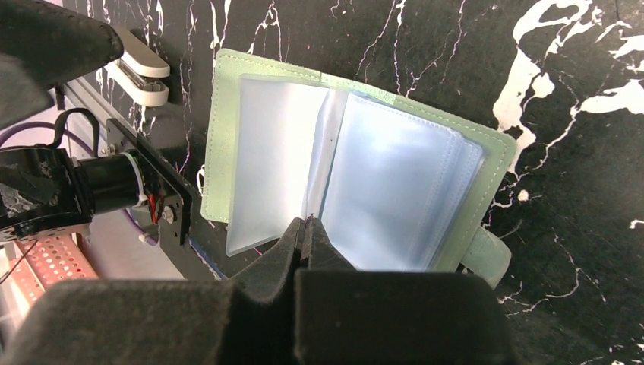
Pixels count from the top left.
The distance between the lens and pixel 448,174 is 14 cm.
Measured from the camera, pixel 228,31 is 23 cm away.
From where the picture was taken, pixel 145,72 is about 28 cm away.
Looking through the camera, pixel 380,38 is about 16 cm away.
